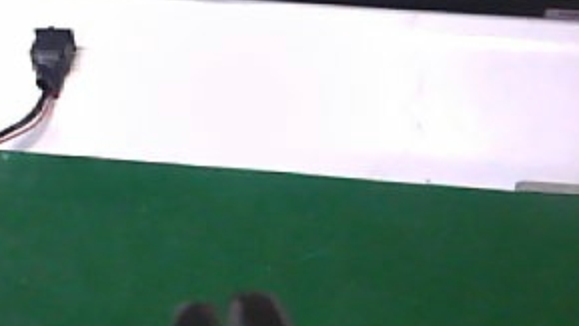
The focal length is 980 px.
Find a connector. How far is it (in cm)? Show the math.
Position in the image: (55, 43)
Edge pixels: (53, 29), (53, 97)
Apparent span = 97 - 29 = 68 px
True span ~ 3.7 cm
Distance = focal length * true span / apparent span = 980 * 3.7 / 68 = 53.3 cm
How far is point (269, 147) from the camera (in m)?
0.47
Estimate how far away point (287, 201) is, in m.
0.36
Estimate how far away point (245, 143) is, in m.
0.48
